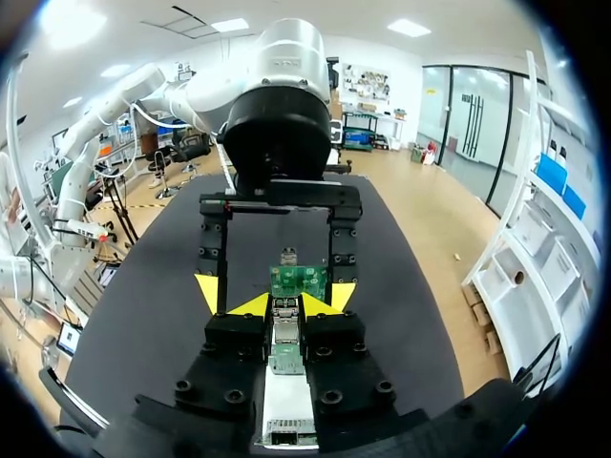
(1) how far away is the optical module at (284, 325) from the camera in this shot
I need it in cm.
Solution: About 12.0 centimeters
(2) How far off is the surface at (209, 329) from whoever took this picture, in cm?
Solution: About 7.0 centimeters
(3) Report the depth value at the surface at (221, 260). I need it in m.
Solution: About 0.160 meters
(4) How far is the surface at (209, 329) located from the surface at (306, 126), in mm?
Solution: About 108 millimeters
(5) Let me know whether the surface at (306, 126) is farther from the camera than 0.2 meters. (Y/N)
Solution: N
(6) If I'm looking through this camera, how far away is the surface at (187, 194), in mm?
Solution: About 608 millimeters
